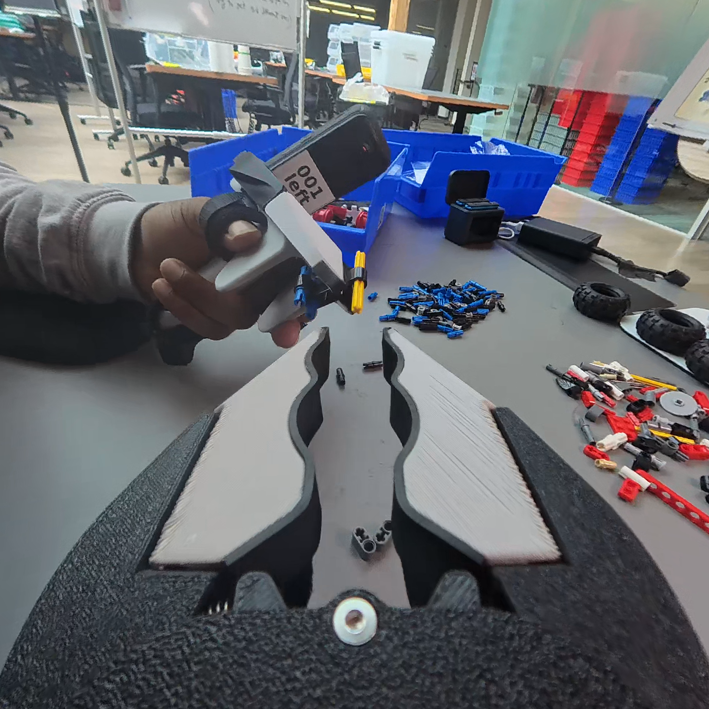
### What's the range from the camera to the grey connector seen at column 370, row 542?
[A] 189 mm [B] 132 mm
[A] 189 mm

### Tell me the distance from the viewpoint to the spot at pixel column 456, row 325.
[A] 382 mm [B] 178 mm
[A] 382 mm

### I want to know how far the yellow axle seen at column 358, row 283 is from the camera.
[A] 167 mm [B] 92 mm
[A] 167 mm

